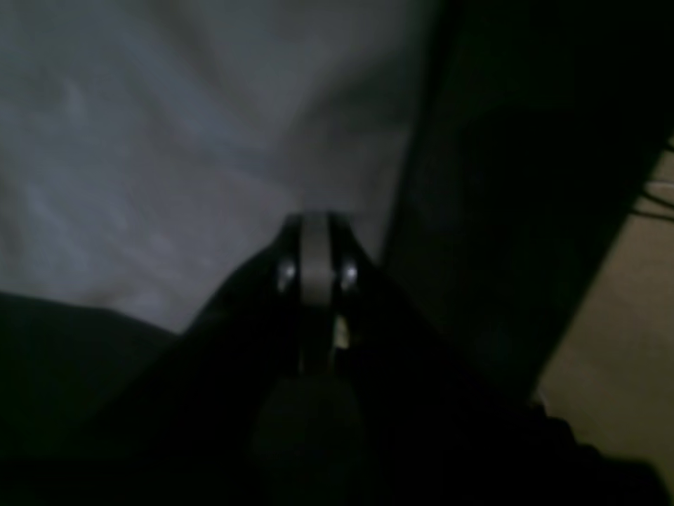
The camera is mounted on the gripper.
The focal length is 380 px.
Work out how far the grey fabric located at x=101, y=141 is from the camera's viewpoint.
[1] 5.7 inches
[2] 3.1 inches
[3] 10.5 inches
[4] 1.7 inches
1
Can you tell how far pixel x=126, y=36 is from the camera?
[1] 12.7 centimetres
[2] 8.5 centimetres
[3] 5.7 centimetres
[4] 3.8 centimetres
1
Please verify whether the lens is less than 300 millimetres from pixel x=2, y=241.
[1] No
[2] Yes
2
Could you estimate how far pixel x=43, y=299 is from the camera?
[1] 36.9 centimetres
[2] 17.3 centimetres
2
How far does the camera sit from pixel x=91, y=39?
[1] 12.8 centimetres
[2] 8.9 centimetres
1
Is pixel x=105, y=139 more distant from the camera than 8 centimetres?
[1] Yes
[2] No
1
